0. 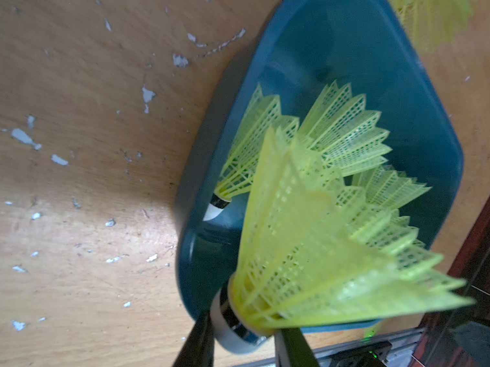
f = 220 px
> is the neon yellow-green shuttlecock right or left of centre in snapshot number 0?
Right
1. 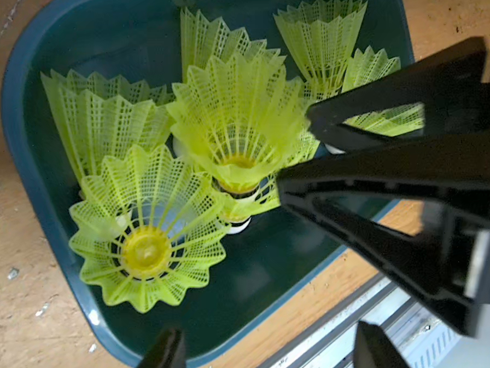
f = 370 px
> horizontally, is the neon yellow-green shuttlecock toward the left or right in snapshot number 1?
Left
